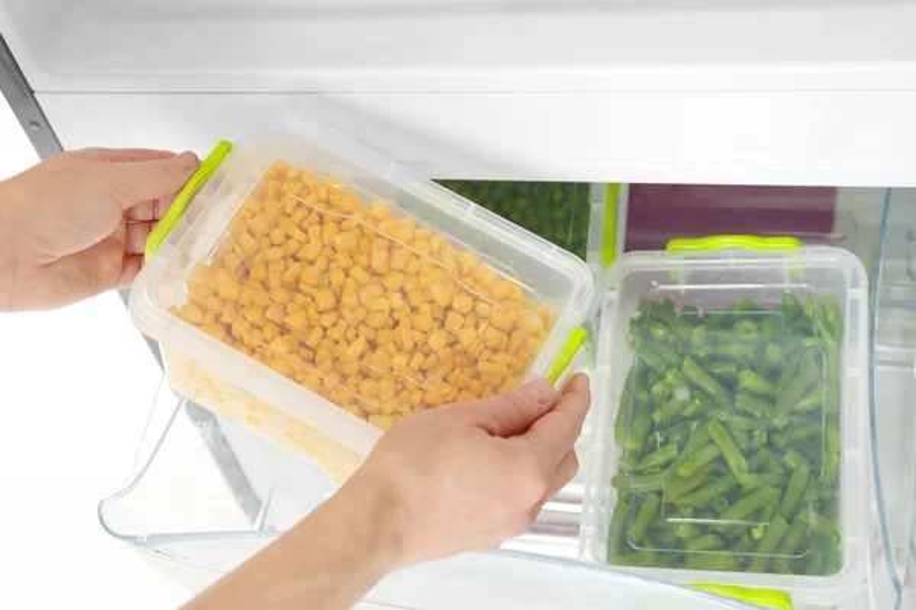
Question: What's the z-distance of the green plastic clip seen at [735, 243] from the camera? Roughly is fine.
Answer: 80 centimeters.

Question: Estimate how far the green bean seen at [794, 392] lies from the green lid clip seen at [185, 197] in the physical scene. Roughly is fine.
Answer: 31 centimeters.

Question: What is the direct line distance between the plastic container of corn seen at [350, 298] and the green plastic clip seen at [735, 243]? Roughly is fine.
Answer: 22 centimeters.

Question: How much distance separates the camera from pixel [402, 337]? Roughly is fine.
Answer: 69 centimeters.

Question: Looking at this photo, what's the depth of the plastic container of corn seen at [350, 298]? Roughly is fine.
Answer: 69 centimeters.

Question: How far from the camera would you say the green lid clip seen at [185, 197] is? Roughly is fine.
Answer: 70 centimeters.

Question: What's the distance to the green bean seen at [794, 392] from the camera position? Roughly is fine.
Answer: 76 centimeters.

